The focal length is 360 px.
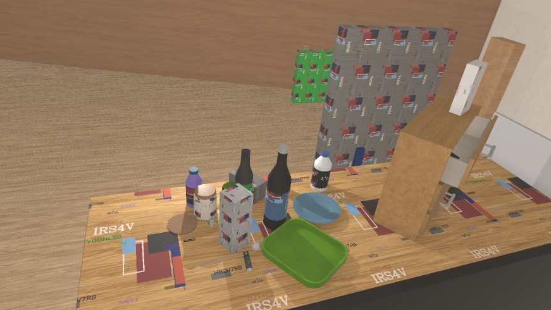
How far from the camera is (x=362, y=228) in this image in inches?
49.48

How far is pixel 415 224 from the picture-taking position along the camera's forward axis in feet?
3.92

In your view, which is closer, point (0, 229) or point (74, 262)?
point (74, 262)

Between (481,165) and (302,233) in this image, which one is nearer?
(302,233)

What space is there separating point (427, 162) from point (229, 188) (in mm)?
603

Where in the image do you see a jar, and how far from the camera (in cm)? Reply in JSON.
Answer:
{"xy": [205, 202], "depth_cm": 116.4}

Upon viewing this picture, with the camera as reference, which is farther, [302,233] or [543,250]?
[302,233]

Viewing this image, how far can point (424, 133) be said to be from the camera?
3.637ft

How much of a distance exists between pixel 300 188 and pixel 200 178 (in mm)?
410

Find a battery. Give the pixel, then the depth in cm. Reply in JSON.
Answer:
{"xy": [247, 261], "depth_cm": 105.5}

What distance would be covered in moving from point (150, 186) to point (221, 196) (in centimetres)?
172.4

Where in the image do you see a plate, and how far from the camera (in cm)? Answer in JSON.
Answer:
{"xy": [316, 207], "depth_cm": 132.0}

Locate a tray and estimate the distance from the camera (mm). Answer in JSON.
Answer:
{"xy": [305, 252], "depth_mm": 1127}

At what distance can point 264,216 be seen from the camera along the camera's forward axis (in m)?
1.21

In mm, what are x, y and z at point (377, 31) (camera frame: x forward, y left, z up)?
(2232, -632, 763)

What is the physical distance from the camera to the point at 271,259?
1082 mm

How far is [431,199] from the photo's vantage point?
44.41 inches

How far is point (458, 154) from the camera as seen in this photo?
4.146 ft

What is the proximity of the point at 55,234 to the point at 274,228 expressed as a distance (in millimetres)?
1595

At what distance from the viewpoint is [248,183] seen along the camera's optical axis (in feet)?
3.98

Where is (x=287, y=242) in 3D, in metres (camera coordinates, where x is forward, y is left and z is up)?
(1.157, -0.038, -0.282)
